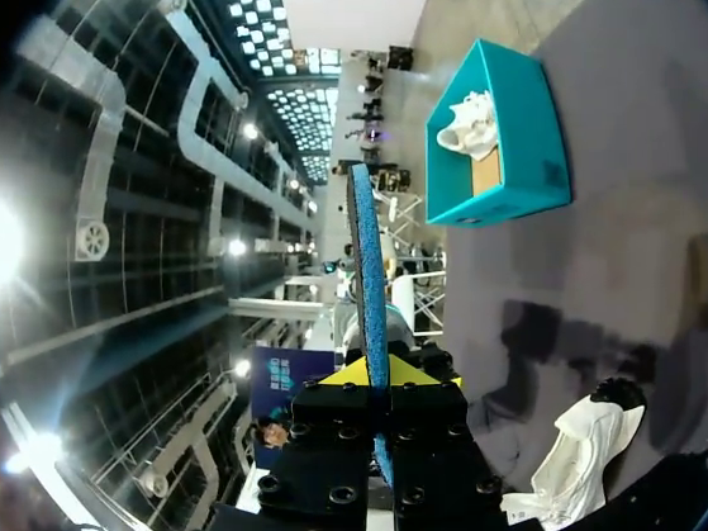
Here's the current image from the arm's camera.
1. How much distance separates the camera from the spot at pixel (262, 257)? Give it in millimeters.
7263 mm
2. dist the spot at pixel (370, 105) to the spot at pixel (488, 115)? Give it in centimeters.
675 cm
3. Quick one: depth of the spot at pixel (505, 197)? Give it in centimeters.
34 cm
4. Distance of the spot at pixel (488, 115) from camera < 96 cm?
Yes
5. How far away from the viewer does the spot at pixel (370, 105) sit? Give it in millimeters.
5990 mm
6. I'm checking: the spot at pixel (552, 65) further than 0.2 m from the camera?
Yes
